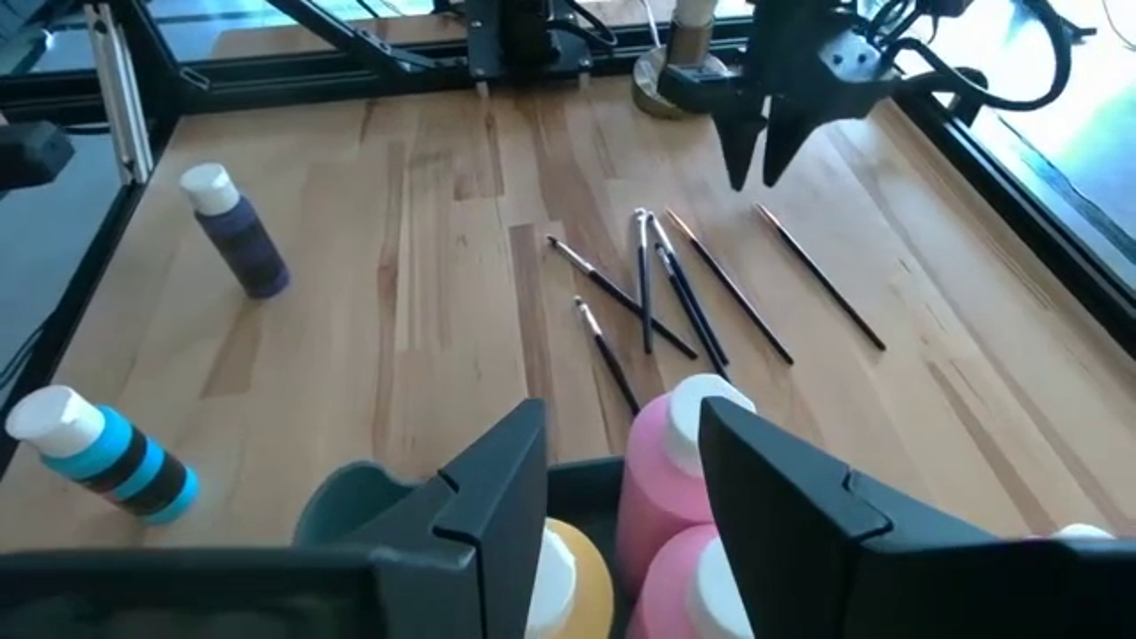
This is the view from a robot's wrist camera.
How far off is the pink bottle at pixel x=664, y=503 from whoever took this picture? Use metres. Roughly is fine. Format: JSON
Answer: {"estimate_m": 0.19}
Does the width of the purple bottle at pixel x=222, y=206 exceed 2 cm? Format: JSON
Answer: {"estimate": true}
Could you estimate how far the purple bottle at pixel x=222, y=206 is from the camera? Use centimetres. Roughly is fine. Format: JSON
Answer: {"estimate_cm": 36}
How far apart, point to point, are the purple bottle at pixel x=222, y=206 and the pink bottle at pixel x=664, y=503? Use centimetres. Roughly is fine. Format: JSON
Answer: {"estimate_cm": 34}
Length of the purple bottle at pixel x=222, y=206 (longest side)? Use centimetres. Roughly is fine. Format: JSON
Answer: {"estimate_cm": 10}
